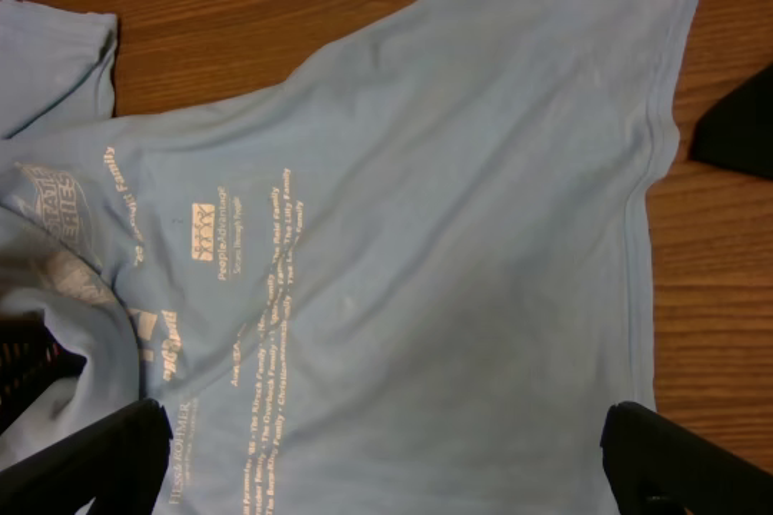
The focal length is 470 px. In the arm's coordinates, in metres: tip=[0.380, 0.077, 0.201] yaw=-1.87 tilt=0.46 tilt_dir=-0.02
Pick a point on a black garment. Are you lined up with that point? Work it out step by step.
Black garment: pixel (772, 130)
Where the gripper would land: (430, 313)
Error right in the picture ≈ 0.198 m
Error up in the picture ≈ 0.110 m
Picture right, in the arm's axes = (cos(yaw), sin(yaw)) = (cos(-1.87), sin(-1.87)) = (-0.295, -0.956)
Picture up, in the arm's axes = (-sin(yaw), cos(yaw)) = (0.956, -0.295)
Move = error right × picture right + error up × picture up = 0.198 × (-0.295, -0.956) + 0.110 × (0.956, -0.295) = (0.047, -0.222) m
Goal = tip + move = (0.380, 0.077) + (0.047, -0.222) = (0.427, -0.145) m
Distance to move = √(0.047² + (-0.222)²) = 0.227 m
Lined up (within 0.02 m)? 0.227 ≥ 0.02, so no
